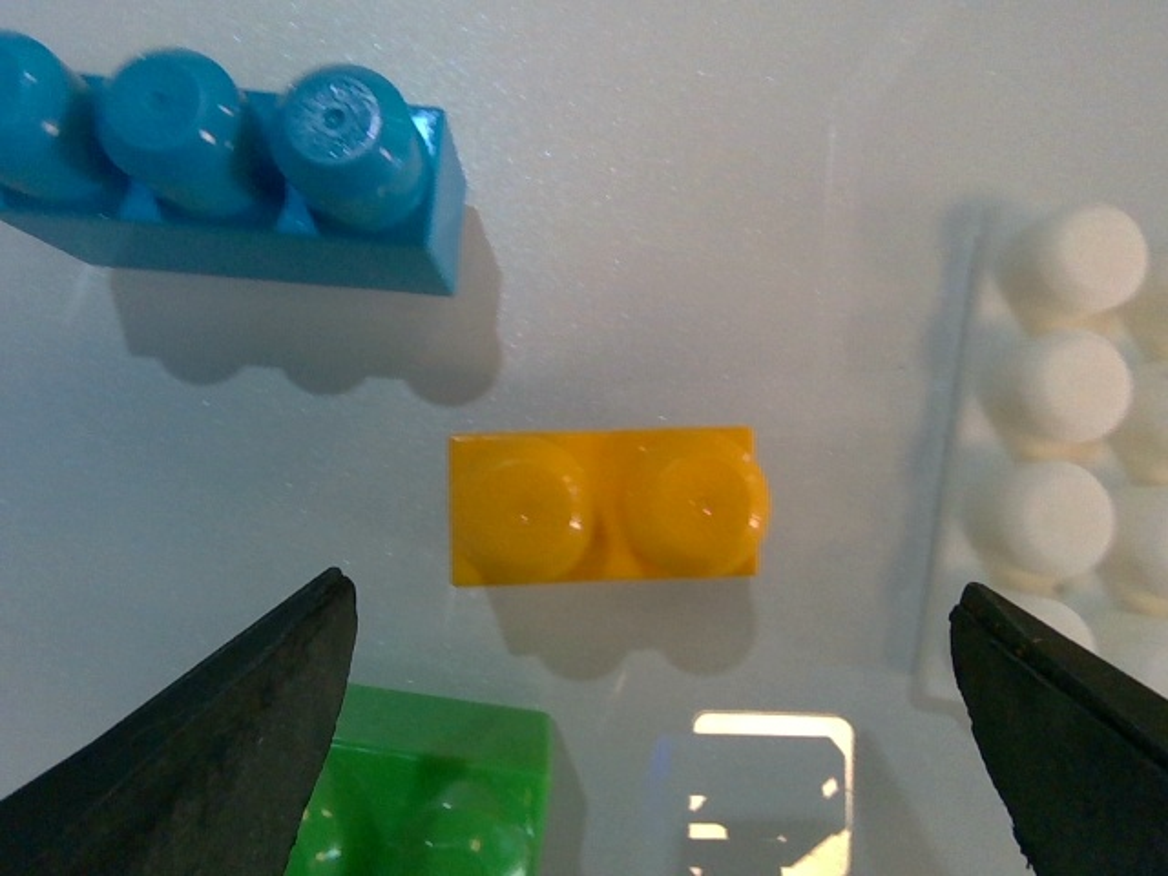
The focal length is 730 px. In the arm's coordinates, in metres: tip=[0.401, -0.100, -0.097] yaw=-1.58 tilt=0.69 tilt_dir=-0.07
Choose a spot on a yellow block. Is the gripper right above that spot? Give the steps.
Yellow block: at (606, 506)
Where the gripper would land: (613, 590)
Error right in the image ≈ -0.002 m
Error up in the image ≈ 0.016 m
Image right, in the arm's axes = (cos(yaw), sin(yaw)) = (cos(-1.58), sin(-1.58)) = (-0.009, -1.000)
Image up, in the arm's axes = (-sin(yaw), cos(yaw)) = (1.000, -0.009)
Move = error right · image right + error up · image up = -0.002 · (-0.009, -1.000) + 0.016 · (1.000, -0.009) = (0.016, 0.002) m
New position = tip + move = (0.401, -0.100) + (0.016, 0.002) = (0.417, -0.098) m
Length of the move = √(0.016² + 0.002²) = 0.016 m
Lined up (within 0.02 m)? 0.016 < 0.02, so yes
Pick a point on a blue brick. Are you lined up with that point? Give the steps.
Blue brick: at (229, 163)
Where the gripper would land: (613, 590)
Error right in the image ≈ -0.076 m
Error up in the image ≈ 0.078 m
Image right, in the arm's axes = (cos(yaw), sin(yaw)) = (cos(-1.58), sin(-1.58)) = (-0.009, -1.000)
Image up, in the arm's axes = (-sin(yaw), cos(yaw)) = (1.000, -0.009)
Move = error right · image right + error up · image up = -0.076 · (-0.009, -1.000) + 0.078 · (1.000, -0.009) = (0.079, 0.075) m
New position = tip + move = (0.401, -0.100) + (0.079, 0.075) = (0.480, -0.025) m
Length of the move = √(0.079² + 0.075²) = 0.109 m
Lined up (within 0.02 m)? 0.109 ≥ 0.02, so no
